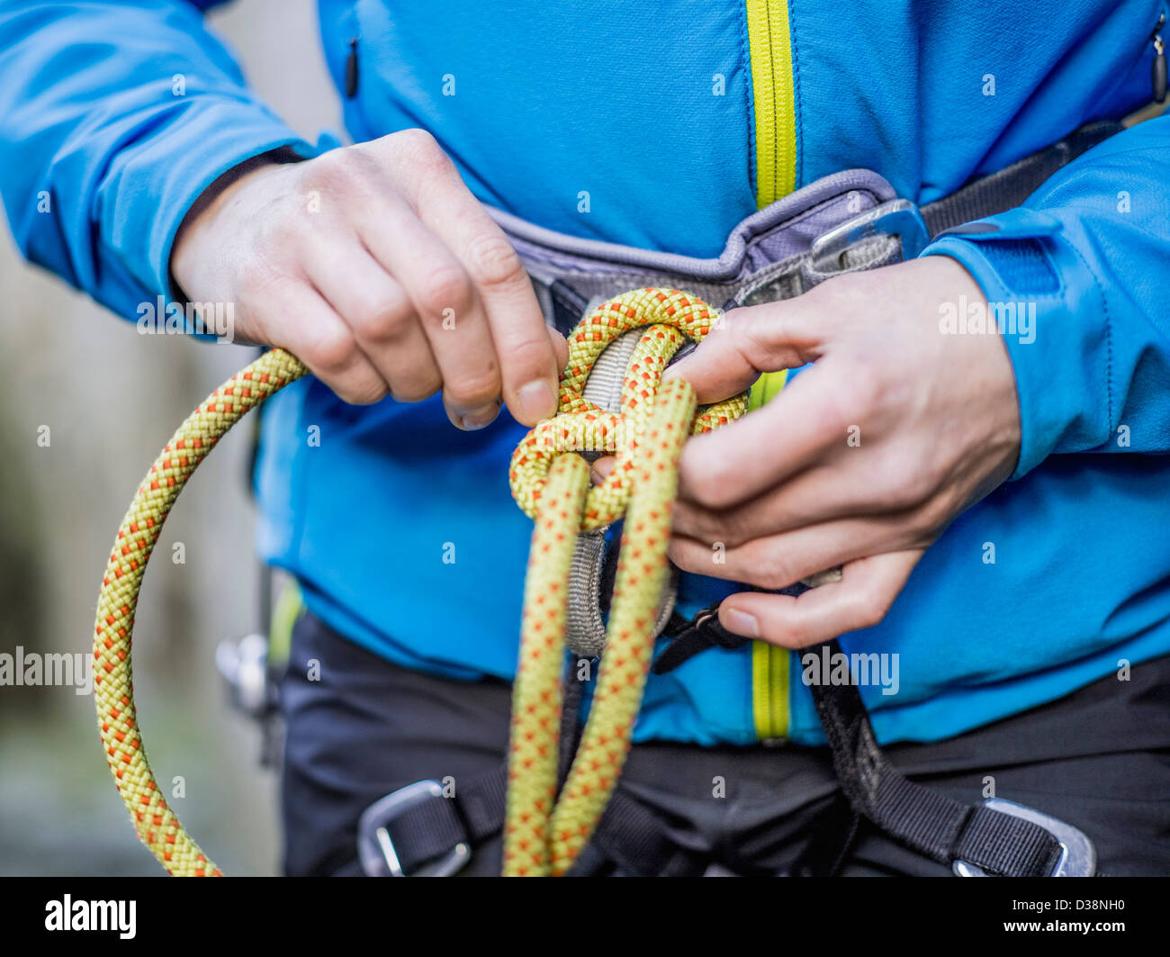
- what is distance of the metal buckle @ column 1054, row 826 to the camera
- 40.6cm
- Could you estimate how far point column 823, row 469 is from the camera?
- 33.9cm
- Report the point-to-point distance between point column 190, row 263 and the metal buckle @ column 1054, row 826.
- 34.4cm
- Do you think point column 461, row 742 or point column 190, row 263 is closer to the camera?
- point column 190, row 263
